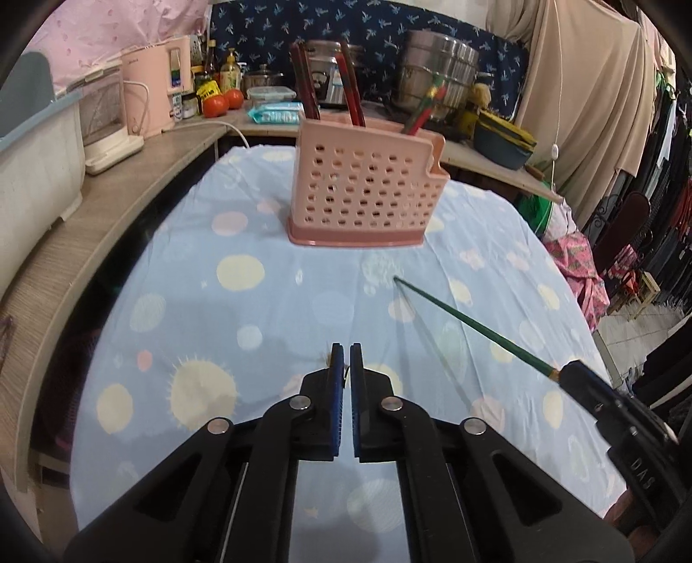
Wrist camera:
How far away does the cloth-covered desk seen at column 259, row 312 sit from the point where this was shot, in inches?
around 9.5in
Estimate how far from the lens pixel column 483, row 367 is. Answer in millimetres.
around 238mm
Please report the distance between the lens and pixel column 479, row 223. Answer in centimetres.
around 44.2cm
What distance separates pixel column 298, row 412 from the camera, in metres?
around 0.078m
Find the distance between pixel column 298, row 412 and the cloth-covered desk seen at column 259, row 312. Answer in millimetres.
around 176mm
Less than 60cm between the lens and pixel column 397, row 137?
yes
